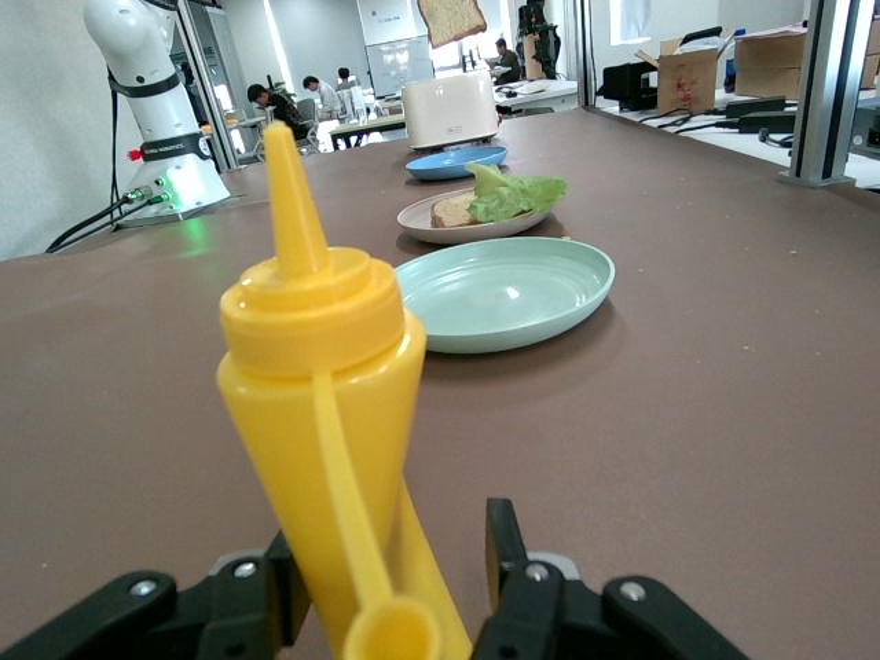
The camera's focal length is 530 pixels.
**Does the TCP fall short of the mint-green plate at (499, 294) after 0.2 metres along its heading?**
yes

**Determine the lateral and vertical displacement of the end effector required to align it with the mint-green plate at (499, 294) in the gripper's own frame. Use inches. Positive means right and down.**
(2.4, -2.3)

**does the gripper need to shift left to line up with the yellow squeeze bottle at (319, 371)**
yes

